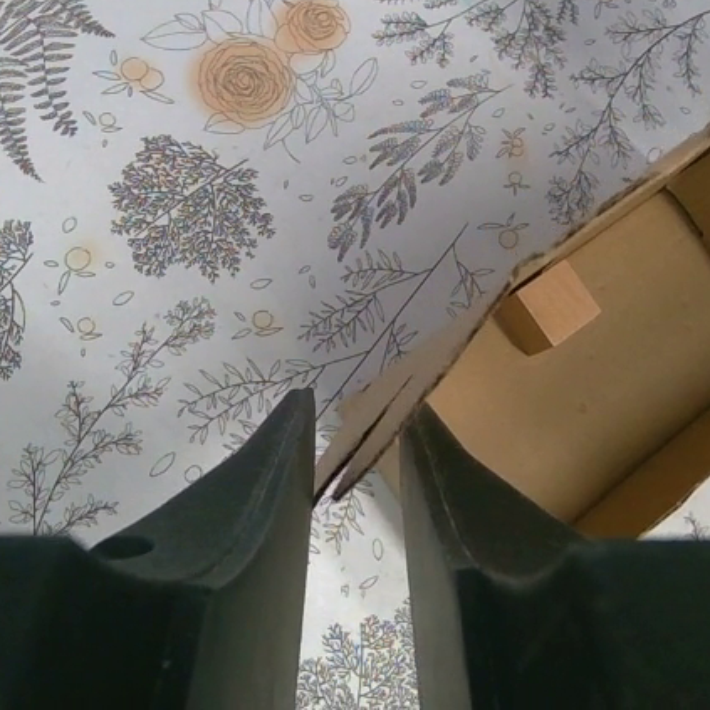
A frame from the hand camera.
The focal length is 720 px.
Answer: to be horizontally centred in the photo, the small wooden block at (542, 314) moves left.
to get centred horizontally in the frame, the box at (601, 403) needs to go left.
